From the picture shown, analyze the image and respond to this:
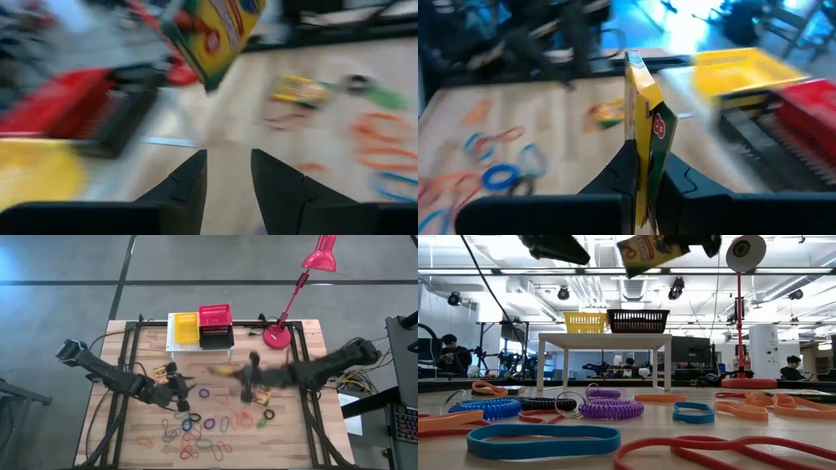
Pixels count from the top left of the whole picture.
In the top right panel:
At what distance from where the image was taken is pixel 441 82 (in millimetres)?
512

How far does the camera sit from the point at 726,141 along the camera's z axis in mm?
284

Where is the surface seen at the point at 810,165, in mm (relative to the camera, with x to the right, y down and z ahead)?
(233, 61, 263)

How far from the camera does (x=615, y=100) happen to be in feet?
1.769

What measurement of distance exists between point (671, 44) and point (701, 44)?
45.4 cm

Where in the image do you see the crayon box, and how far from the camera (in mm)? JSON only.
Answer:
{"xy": [642, 111], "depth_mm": 77}

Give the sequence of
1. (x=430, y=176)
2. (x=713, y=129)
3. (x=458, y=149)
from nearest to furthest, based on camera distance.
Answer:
(x=713, y=129) < (x=430, y=176) < (x=458, y=149)

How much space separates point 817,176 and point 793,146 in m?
0.044

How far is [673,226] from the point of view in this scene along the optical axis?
0.068 metres

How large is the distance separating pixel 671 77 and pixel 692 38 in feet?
9.999

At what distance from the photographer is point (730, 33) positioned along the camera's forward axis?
3197 mm

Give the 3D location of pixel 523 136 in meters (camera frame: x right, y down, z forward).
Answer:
(-0.206, 0.042, 0.432)

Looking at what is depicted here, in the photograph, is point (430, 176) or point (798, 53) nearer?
point (430, 176)

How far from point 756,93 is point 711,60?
110mm

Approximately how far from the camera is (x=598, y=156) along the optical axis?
1.360ft

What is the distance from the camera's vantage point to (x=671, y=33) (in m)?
3.167

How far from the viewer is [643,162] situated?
0.273ft

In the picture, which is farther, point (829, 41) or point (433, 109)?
point (829, 41)
